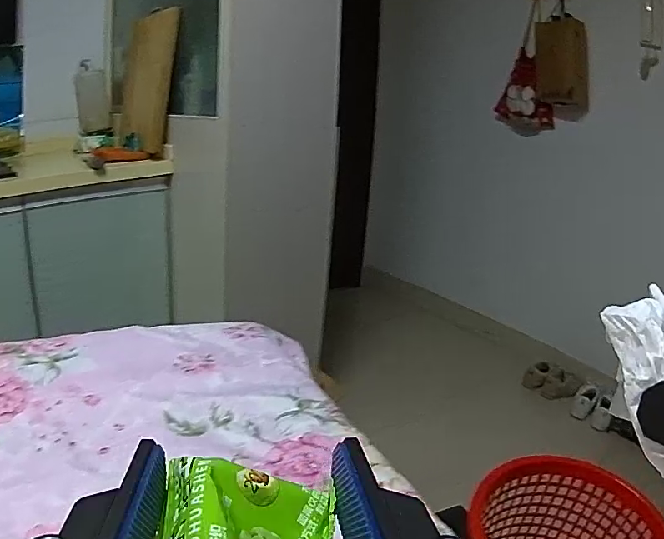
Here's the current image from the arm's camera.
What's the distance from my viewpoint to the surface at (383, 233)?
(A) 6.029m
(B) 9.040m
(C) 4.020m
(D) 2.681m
D
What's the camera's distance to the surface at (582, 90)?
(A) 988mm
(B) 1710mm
B
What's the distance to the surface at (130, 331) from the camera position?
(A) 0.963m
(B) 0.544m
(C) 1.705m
B
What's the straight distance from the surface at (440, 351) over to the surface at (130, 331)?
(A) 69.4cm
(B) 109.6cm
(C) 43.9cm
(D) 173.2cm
D
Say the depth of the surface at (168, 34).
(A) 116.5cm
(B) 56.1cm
A
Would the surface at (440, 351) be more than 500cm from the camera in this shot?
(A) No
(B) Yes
A
